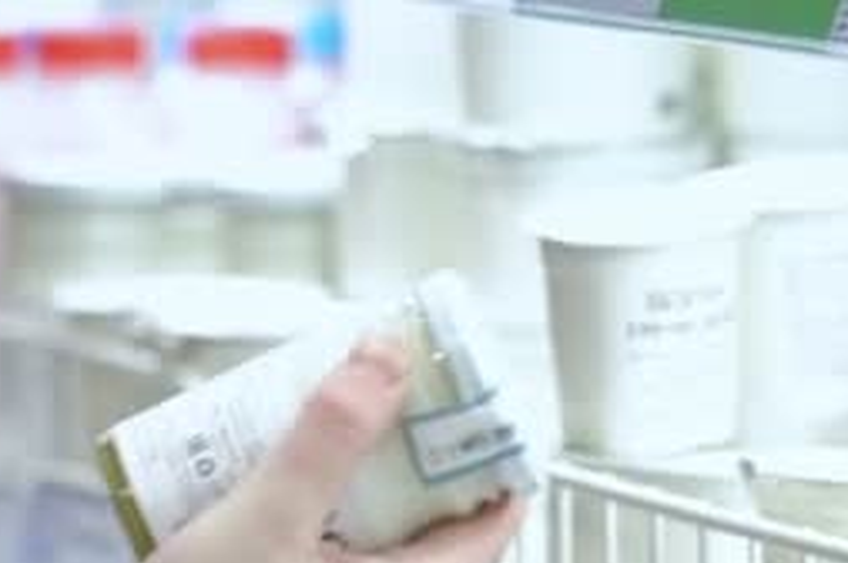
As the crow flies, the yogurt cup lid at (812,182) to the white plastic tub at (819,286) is 0.04m.
